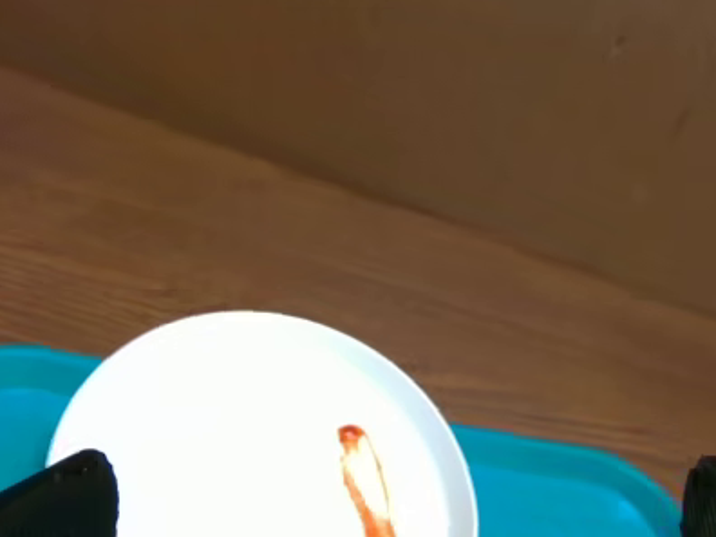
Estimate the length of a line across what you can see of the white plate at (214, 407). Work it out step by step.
Physical span ≈ 18.5 cm
Opposite edges: (49, 454), (460, 454)
Apparent span = 460 − 49 = 411 px
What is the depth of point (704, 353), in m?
0.611
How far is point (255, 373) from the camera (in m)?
0.314
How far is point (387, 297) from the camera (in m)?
0.473
